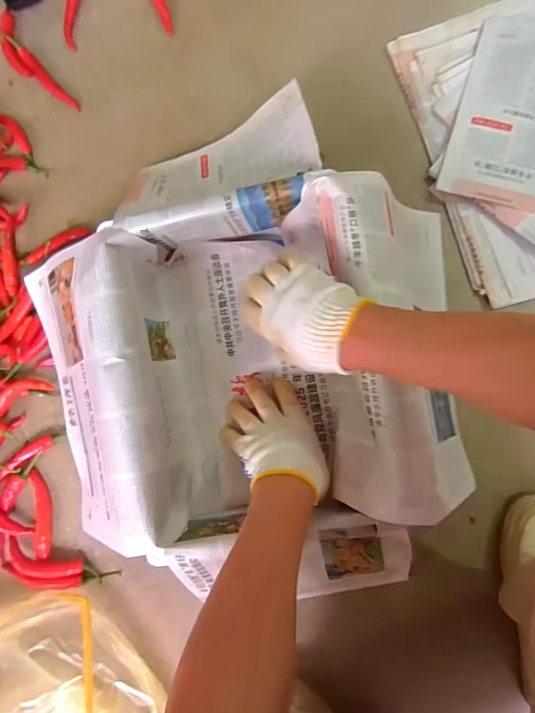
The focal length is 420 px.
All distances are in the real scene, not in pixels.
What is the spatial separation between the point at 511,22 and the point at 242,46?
0.388 m

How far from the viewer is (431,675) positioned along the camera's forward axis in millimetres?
578

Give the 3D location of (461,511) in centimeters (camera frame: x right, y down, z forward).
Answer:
(26.6, 21.1, 58.0)

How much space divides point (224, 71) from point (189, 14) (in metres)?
0.107

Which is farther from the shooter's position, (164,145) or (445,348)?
(164,145)

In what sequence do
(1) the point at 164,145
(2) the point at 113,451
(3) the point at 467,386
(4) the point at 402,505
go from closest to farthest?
(3) the point at 467,386
(4) the point at 402,505
(2) the point at 113,451
(1) the point at 164,145

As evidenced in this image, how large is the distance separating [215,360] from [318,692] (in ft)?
1.551

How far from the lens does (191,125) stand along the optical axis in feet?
2.146

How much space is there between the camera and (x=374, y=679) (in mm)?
590

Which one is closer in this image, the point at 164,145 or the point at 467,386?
the point at 467,386

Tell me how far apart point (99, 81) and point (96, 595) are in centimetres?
79.6

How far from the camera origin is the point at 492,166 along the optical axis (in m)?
0.559

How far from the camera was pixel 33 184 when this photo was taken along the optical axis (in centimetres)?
65.8

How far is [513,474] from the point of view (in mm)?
588

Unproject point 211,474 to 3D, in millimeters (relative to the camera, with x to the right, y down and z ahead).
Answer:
(-77, 161, 584)

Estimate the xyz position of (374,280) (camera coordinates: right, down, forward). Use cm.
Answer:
(11.5, -8.2, 44.4)

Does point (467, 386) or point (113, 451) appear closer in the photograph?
point (467, 386)

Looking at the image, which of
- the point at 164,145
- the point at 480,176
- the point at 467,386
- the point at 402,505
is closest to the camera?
the point at 467,386

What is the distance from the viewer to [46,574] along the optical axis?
0.624 meters

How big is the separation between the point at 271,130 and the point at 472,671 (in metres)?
0.762

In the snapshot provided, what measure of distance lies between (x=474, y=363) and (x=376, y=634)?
1.516 ft

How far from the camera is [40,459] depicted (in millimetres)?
633

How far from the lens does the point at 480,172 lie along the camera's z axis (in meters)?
0.561
